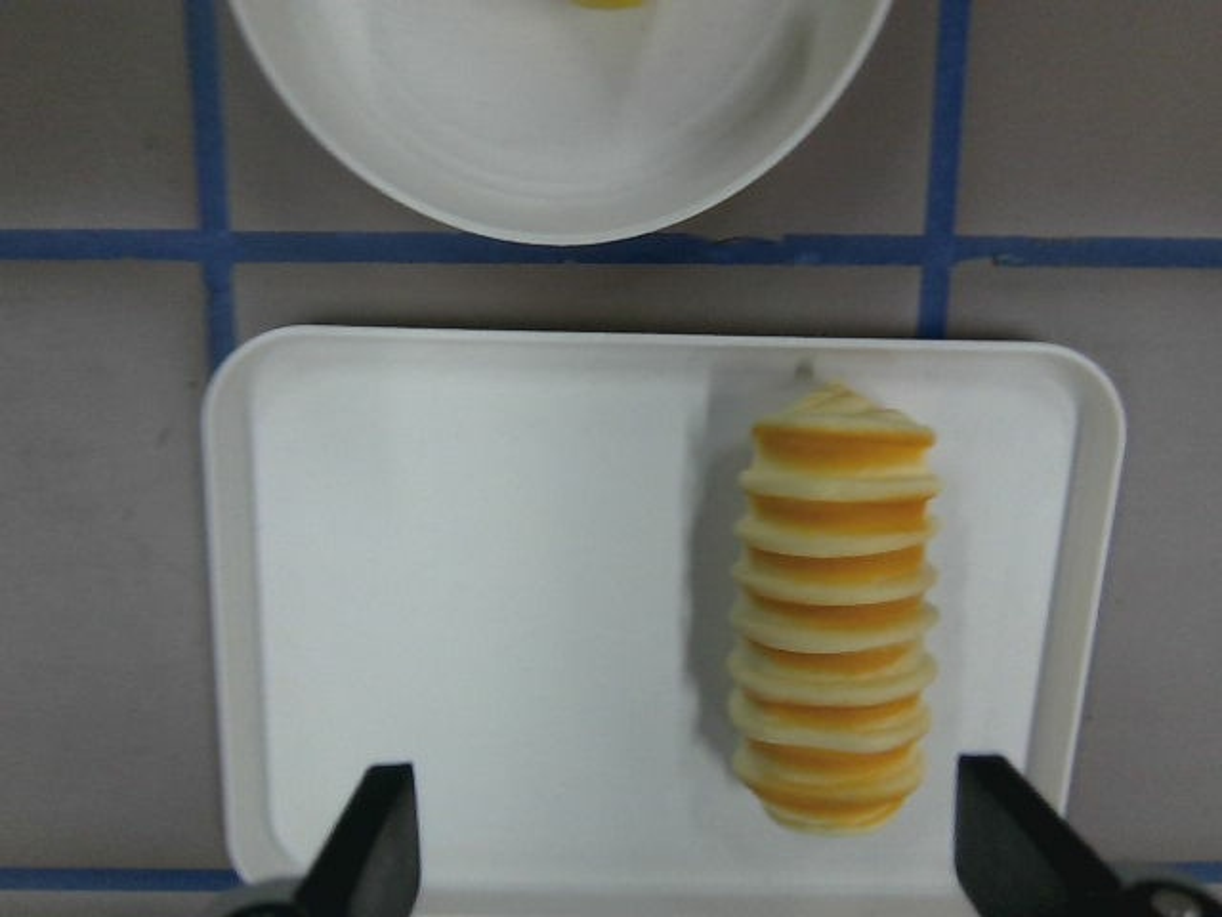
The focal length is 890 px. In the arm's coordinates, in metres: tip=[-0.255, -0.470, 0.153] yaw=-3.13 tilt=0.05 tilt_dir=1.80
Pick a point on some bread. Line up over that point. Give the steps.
Bread: pixel (839, 602)
Going straight down, the gripper lands at: (644, 551)
Gap right in the image ≈ 0.057 m
Gap up in the image ≈ -0.006 m
Image right, in the arm's axes = (cos(yaw), sin(yaw)) = (cos(-3.13), sin(-3.13)) = (-1.000, -0.012)
Image up, in the arm's axes = (-sin(yaw), cos(yaw)) = (0.012, -1.000)
Move = gap right × image right + gap up × image up = 0.057 × (-1.000, -0.012) + (-0.006) × (0.012, -1.000) = (-0.057, 0.005) m
New position = tip + move = (-0.255, -0.470) + (-0.057, 0.005) = (-0.312, -0.465) m
Length of the move = √((-0.057)² + 0.005²) = 0.057 m
Lined up to begin with (within 0.02 m)? 0.057 ≥ 0.02, so no
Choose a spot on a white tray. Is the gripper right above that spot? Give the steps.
White tray: pixel (480, 612)
Going straight down, the gripper lands at: (644, 551)
Gap right in the image ≈ -0.059 m
Gap up in the image ≈ -0.022 m
Image right, in the arm's axes = (cos(yaw), sin(yaw)) = (cos(-3.13), sin(-3.13)) = (-1.000, -0.012)
Image up, in the arm's axes = (-sin(yaw), cos(yaw)) = (0.012, -1.000)
Move = gap right × image right + gap up × image up = -0.059 × (-1.000, -0.012) + (-0.022) × (0.012, -1.000) = (0.059, 0.023) m
New position = tip + move = (-0.255, -0.470) + (0.059, 0.023) = (-0.196, -0.447) m
Length of the move = √(0.059² + 0.023²) = 0.063 m
Lined up (within 0.02 m)? 0.063 ≥ 0.02, so no
